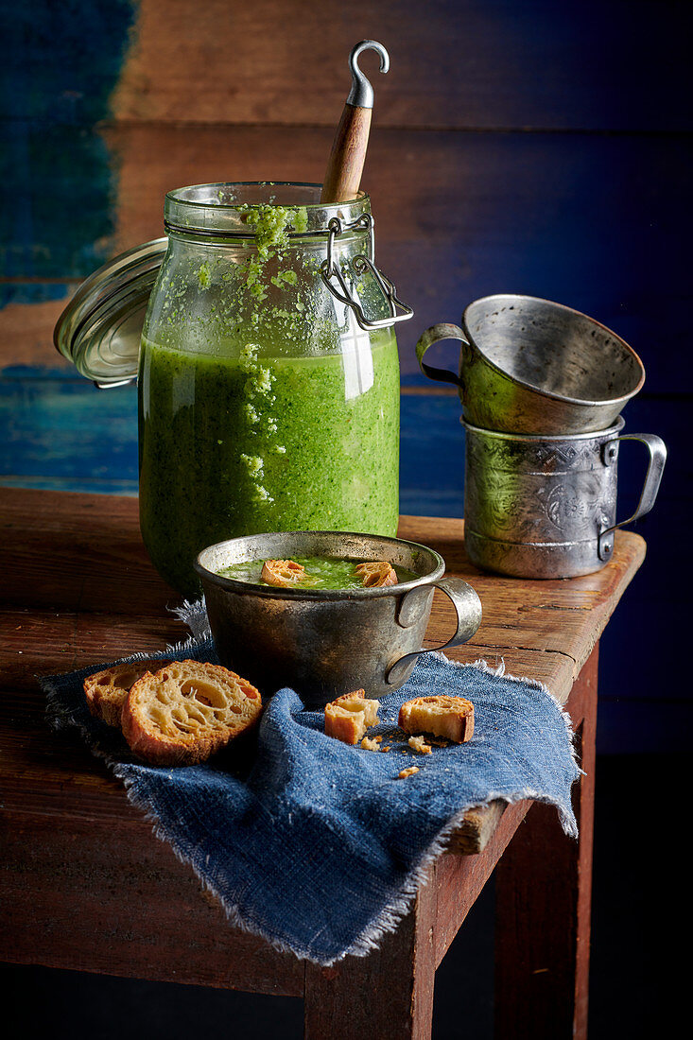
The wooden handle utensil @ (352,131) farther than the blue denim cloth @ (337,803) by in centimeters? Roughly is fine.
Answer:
~20 cm
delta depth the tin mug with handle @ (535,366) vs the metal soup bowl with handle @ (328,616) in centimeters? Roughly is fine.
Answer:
~29 cm
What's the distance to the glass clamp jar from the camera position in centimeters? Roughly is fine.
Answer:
~91 cm
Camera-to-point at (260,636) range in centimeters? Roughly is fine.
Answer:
~80 cm
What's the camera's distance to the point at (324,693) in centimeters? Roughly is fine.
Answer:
~81 cm
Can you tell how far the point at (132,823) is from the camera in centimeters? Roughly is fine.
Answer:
~77 cm
